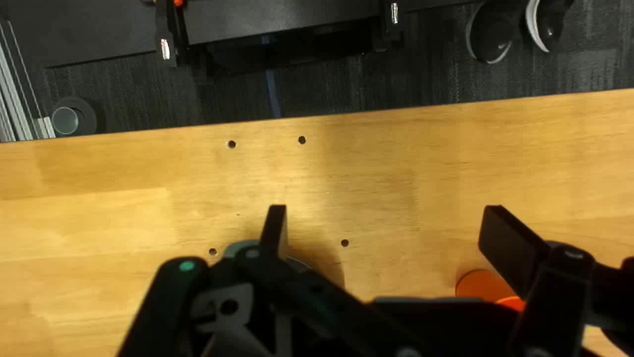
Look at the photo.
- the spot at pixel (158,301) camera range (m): 0.092
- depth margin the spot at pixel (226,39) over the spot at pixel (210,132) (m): 0.079
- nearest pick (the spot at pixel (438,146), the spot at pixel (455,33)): spot at pixel (438,146)
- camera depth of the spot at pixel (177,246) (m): 0.447
